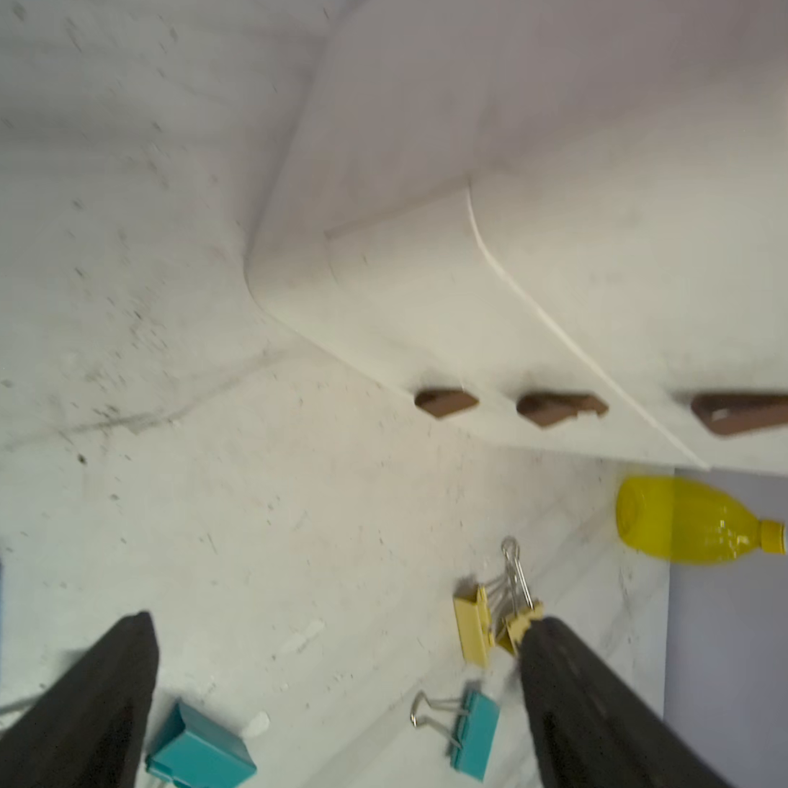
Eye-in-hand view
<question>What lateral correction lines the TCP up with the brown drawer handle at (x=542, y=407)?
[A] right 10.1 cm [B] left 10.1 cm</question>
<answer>[A] right 10.1 cm</answer>
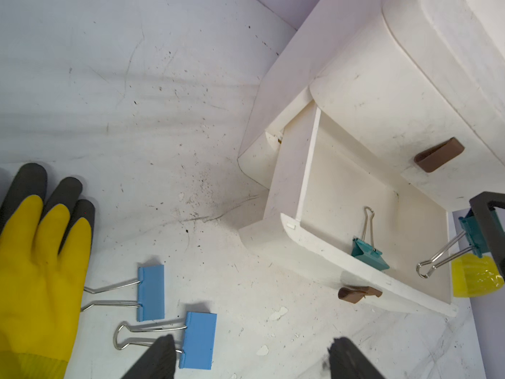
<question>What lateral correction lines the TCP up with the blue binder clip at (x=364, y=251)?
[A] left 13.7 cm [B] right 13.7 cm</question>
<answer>[B] right 13.7 cm</answer>
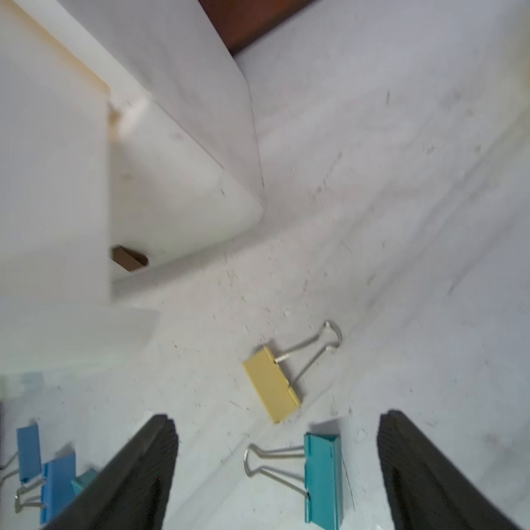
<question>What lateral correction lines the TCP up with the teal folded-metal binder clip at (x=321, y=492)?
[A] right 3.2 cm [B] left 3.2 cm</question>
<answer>[A] right 3.2 cm</answer>
